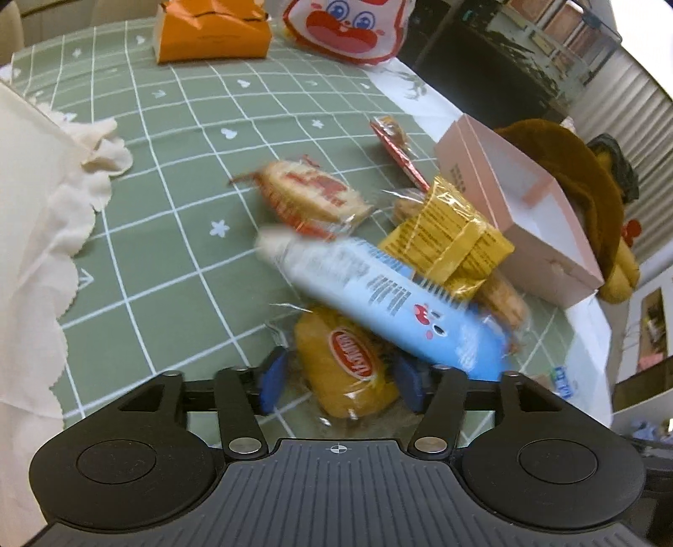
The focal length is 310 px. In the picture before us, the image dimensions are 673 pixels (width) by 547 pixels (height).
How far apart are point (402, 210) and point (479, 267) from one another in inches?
3.05

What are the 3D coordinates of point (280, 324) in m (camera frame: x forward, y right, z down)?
(0.184, -0.034, 0.028)

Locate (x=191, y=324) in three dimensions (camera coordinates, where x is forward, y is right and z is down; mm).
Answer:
(163, -82, 26)

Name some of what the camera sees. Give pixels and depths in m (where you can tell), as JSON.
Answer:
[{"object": "red-and-white biscuit packet", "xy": [320, 194]}, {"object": "green checked tablecloth", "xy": [160, 235], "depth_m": 0.179}, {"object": "brown plush", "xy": [588, 194], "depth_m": 0.566}, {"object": "orange paper bag", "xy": [210, 29], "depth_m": 0.265}, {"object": "yellow cake packet", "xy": [348, 366], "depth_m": 0.144}, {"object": "cream cloth", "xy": [38, 219]}]

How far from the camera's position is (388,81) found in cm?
45.2

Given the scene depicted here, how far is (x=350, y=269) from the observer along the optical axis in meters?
0.147

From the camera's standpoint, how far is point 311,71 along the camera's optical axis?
36.9 centimetres

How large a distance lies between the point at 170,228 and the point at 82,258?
65mm

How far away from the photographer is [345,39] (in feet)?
1.310

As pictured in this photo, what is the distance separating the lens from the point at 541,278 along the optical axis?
28.1cm

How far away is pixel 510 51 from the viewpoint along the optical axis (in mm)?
1438

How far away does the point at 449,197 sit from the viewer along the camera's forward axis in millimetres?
215

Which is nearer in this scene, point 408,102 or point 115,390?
point 115,390

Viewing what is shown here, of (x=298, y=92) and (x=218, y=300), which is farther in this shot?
(x=298, y=92)

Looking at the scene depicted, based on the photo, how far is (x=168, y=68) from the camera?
0.884 feet

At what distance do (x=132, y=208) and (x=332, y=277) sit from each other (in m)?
0.149

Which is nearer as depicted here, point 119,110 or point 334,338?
point 334,338

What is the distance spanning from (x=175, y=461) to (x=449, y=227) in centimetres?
20.7
